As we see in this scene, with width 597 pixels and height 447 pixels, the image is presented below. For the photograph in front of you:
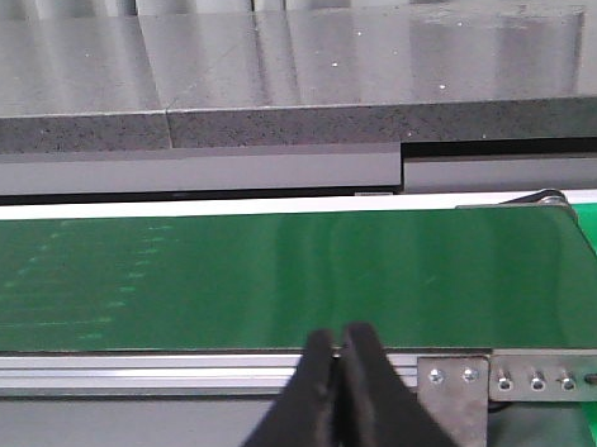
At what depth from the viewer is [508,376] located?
28.8cm

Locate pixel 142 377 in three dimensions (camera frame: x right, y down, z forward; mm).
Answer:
(-77, 76, 317)

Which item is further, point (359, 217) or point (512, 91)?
point (512, 91)

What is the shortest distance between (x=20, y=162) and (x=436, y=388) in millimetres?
513

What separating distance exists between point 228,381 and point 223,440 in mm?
57

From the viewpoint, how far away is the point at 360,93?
23.88 inches

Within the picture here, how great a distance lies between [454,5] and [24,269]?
879 millimetres

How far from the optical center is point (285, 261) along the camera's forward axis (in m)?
0.38

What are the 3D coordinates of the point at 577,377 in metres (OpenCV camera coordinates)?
(0.128, 0.071, 0.284)

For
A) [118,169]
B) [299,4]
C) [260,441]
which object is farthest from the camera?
[299,4]

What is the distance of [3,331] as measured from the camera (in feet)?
1.12

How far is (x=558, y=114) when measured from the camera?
0.55 metres

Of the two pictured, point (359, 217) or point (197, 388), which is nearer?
point (197, 388)

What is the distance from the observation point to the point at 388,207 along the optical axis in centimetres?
59.0

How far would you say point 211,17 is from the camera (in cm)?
108.3

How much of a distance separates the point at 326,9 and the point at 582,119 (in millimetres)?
659

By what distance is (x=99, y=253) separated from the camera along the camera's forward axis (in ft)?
1.33

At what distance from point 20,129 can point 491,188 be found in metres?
0.46

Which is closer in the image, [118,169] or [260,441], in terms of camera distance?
[260,441]

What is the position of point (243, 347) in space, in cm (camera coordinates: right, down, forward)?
(-2.6, 6.1, 31.0)

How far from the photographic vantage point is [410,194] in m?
0.62

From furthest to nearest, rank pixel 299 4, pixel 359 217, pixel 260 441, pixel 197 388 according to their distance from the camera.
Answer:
pixel 299 4, pixel 359 217, pixel 197 388, pixel 260 441

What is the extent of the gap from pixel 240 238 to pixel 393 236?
100mm
